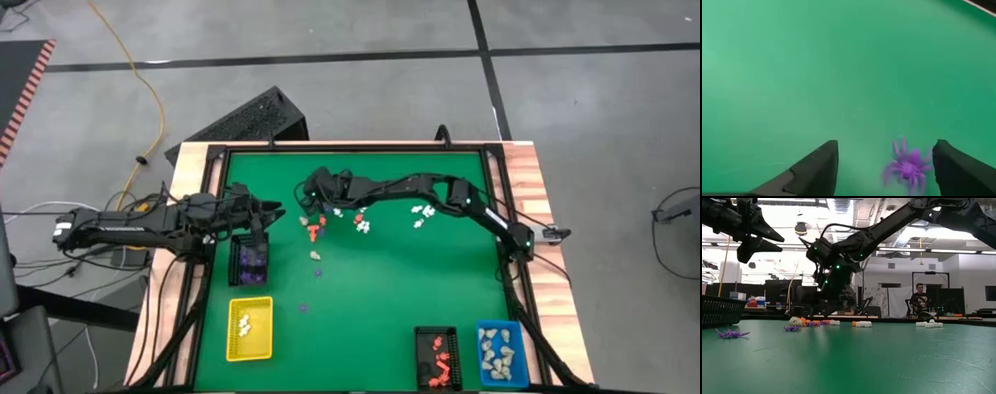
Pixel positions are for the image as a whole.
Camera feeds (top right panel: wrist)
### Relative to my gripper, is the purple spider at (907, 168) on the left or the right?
Right for the purple spider at (907, 168).

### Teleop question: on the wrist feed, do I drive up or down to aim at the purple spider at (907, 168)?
Go down to aim at the purple spider at (907, 168).

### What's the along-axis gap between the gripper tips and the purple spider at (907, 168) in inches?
Roughly 0.4 in ahead of the tips.

